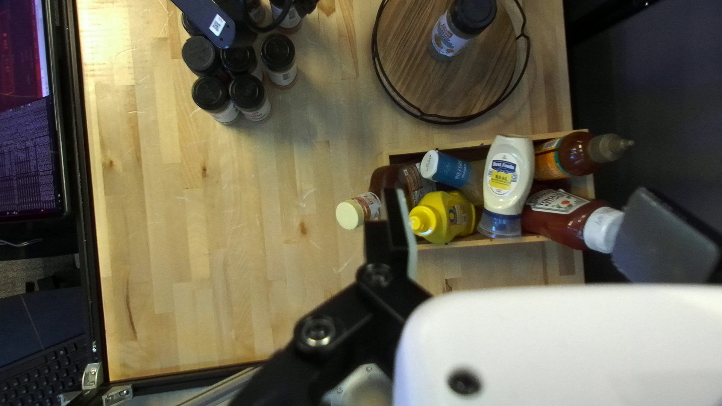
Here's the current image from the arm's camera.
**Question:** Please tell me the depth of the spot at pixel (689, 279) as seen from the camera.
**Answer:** 4.7 inches

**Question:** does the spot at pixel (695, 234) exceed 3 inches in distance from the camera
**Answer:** yes

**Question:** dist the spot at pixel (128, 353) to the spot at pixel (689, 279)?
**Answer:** 26.7 inches

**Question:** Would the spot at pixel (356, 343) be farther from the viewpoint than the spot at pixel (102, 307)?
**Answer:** no

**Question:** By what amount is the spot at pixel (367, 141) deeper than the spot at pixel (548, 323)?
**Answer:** 21.6 inches

